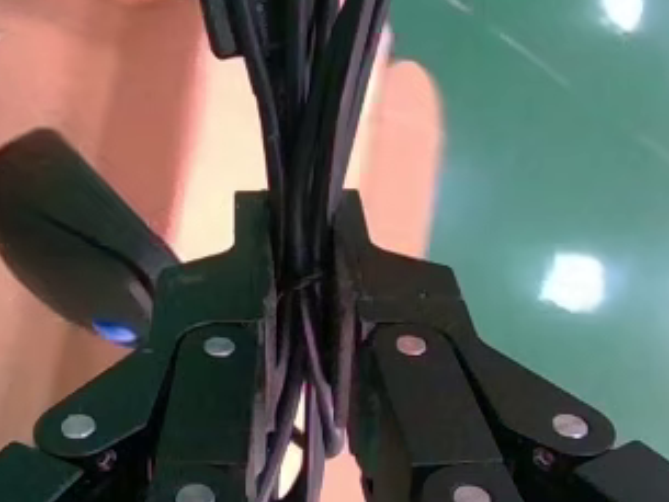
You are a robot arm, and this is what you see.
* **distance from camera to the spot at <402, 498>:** 97 millimeters
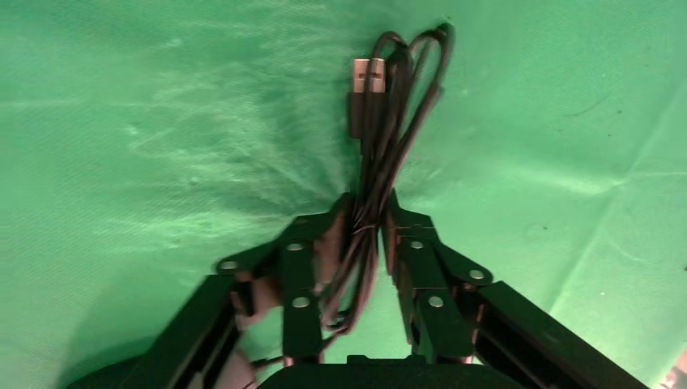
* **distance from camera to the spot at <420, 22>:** 133 millimeters
